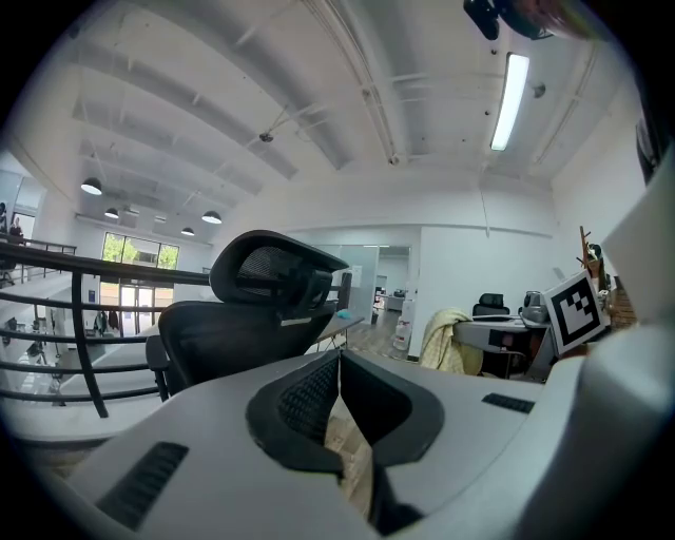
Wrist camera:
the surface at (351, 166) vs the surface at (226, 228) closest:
surface at (351, 166)
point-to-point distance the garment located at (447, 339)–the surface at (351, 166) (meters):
3.70
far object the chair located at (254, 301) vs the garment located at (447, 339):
chair
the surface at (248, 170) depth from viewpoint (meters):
3.33
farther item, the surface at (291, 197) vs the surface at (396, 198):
surface at (291, 197)
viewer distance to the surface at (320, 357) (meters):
0.10
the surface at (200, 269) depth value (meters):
4.35
